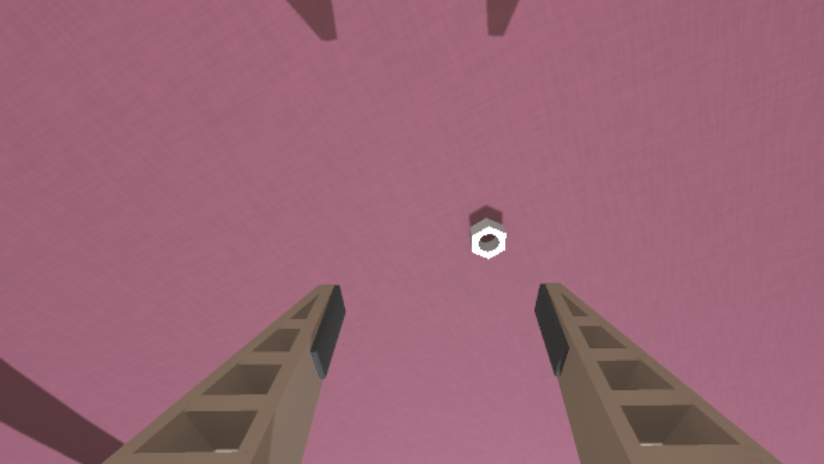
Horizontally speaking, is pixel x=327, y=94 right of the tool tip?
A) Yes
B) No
B) No
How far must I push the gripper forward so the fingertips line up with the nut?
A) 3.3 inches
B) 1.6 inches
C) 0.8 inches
A) 3.3 inches
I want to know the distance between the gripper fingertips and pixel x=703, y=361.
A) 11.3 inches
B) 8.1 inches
A) 11.3 inches
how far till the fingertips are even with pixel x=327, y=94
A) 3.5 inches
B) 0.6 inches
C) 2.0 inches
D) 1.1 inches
A) 3.5 inches
